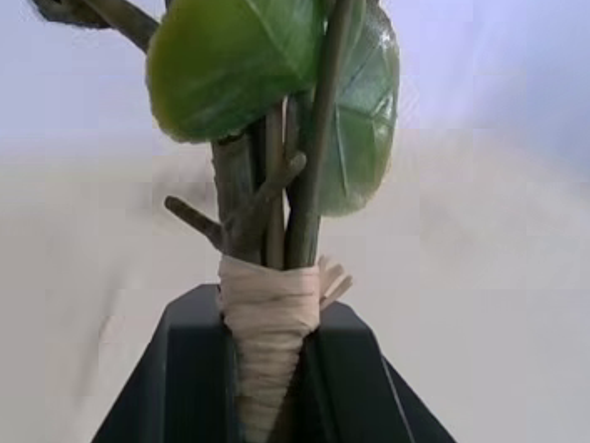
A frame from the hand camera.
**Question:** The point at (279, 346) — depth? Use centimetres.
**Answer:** 7.3 cm.

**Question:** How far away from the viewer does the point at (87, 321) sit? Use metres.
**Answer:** 0.371 m.

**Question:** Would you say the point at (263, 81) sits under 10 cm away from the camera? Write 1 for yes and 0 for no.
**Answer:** 1

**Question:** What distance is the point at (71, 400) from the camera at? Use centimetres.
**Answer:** 31.3 cm.

